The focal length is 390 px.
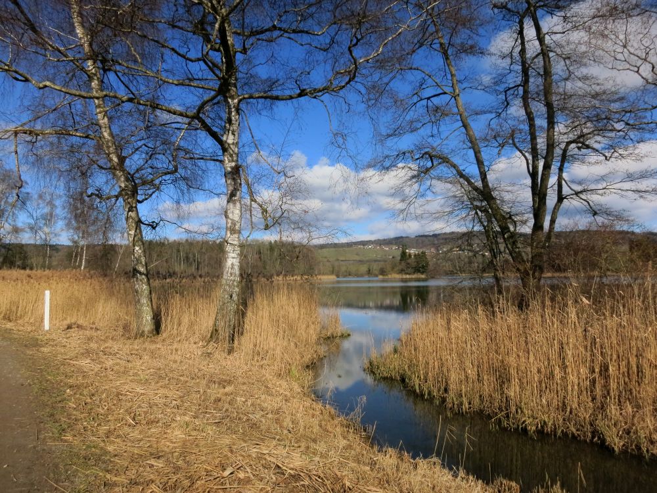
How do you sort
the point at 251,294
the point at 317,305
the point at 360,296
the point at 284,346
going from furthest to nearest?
1. the point at 360,296
2. the point at 317,305
3. the point at 251,294
4. the point at 284,346

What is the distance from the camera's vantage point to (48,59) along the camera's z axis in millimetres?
5605

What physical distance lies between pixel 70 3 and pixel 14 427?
5057 millimetres

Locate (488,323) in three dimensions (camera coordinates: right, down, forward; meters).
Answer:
(2.86, 1.37, 6.89)

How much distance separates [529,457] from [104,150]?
817 cm

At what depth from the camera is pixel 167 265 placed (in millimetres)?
15078

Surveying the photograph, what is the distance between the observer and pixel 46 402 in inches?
151

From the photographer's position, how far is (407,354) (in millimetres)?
8602

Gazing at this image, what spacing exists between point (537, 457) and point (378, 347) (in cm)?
632

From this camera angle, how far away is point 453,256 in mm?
9898

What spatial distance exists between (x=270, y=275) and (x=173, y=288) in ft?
8.76

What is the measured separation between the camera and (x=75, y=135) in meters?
6.42

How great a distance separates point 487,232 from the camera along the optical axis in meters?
9.50

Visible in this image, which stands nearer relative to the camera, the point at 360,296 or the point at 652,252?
the point at 652,252

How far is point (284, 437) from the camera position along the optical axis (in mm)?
3633

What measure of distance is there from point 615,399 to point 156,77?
774 centimetres

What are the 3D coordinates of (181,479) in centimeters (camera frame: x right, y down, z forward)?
(-99, 156, 259)

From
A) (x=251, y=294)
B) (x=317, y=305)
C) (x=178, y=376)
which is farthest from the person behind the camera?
(x=317, y=305)

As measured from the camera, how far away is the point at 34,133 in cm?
593

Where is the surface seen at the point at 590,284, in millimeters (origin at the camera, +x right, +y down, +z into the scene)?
(4570, 658, 6711)

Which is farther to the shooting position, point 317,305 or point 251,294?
point 317,305

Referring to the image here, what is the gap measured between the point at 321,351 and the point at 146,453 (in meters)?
7.47

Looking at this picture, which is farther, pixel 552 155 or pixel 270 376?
pixel 552 155
